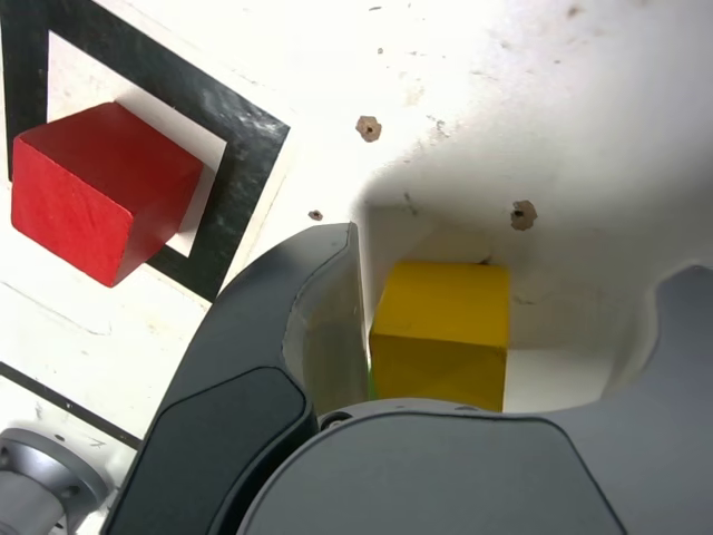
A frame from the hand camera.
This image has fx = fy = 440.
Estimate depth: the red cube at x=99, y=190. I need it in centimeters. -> approximately 12.8 cm
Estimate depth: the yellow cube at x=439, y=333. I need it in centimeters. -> approximately 12.0 cm
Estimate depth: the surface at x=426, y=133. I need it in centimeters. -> approximately 13.2 cm
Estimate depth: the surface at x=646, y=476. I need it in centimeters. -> approximately 5.2 cm
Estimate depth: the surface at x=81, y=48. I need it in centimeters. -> approximately 14.8 cm
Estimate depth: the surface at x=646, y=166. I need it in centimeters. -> approximately 12.0 cm
